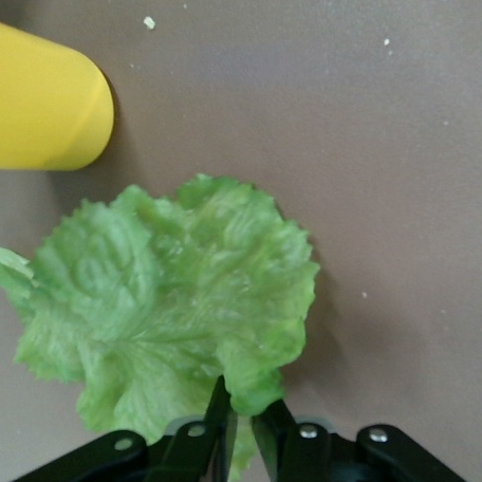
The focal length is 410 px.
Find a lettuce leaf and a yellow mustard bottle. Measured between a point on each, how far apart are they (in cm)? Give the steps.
Lettuce leaf: pixel (150, 298), depth ≈ 14.8 cm
Yellow mustard bottle: pixel (25, 103), depth ≈ 12.8 cm
Gap across the image ≈ 7.2 cm
Depth gap = 14.8 - 12.8 = 2.0 cm
Total distance = √(gap across the image² + depth gap²) = √(7.2² + 2.0²) = 7.5 cm
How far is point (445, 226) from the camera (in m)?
0.130
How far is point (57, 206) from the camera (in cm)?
18.1
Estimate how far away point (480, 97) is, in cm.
12.0
